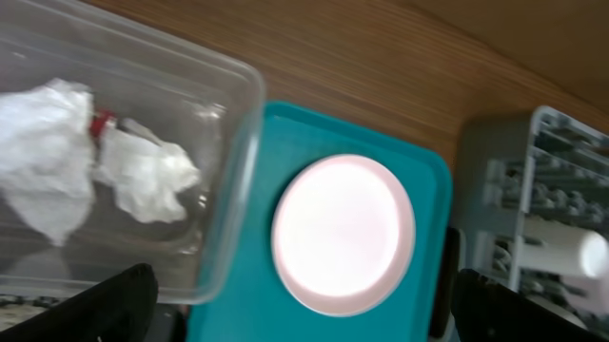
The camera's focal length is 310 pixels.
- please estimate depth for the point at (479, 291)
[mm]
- 81mm
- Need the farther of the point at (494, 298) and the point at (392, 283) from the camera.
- the point at (392, 283)
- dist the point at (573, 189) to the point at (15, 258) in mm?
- 713mm
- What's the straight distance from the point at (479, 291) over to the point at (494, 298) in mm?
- 6mm
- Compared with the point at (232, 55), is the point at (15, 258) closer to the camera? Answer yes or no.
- yes
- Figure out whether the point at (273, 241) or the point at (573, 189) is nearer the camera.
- the point at (273, 241)
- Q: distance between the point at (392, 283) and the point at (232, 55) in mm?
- 337mm
